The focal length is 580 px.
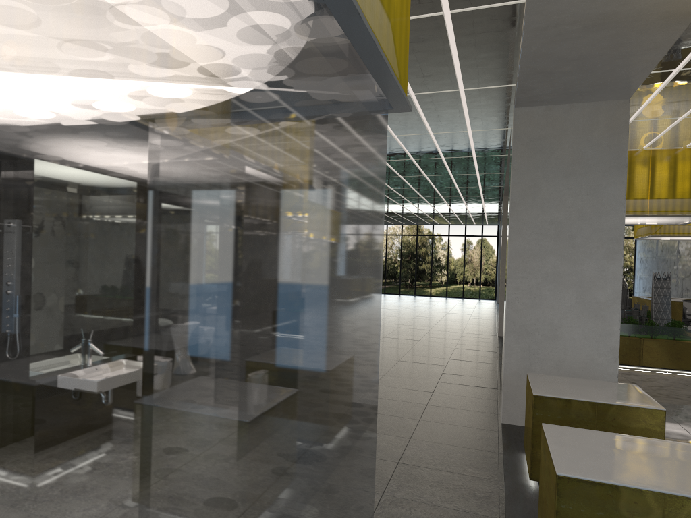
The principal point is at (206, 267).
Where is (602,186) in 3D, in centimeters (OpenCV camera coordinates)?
(634, -130, 918)

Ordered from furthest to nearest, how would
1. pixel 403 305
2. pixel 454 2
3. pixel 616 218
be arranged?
pixel 403 305, pixel 616 218, pixel 454 2

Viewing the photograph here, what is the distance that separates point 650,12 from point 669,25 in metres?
0.51

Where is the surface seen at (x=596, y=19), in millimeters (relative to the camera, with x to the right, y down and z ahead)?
(4203, -2669, 6182)

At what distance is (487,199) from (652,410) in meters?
23.6

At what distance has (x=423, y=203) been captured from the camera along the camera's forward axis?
3066cm

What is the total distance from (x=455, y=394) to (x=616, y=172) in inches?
202

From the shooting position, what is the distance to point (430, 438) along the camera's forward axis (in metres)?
8.81

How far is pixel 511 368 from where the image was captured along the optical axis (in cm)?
976

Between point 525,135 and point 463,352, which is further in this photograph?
point 463,352

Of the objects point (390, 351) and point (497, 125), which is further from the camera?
point (390, 351)

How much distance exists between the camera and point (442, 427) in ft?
30.9

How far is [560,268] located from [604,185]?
4.81 ft

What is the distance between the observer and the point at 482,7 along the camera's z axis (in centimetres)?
721

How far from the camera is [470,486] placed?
22.8 ft

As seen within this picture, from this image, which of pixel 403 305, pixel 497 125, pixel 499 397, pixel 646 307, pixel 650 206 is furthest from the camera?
pixel 403 305

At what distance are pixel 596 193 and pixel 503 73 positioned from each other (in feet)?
8.08

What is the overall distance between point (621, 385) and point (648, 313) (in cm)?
1496

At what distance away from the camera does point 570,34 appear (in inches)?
260

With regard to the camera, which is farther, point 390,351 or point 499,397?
point 390,351

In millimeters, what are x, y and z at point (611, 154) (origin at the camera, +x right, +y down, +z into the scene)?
(6433, -1802, 9128)

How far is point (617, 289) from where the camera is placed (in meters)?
9.10

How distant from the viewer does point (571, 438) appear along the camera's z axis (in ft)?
16.9
